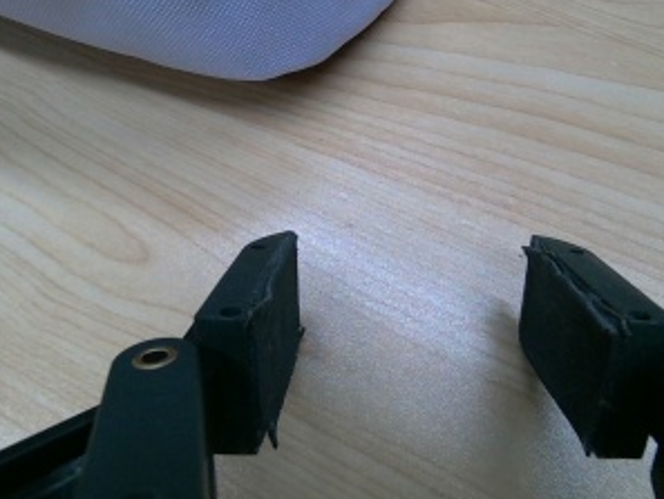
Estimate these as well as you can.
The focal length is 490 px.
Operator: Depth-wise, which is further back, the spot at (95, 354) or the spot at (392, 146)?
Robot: The spot at (392, 146)
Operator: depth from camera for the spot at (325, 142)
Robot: 5.4 inches
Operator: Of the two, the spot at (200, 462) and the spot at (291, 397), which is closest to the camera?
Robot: The spot at (200, 462)
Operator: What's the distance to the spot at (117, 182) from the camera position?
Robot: 5.2 inches
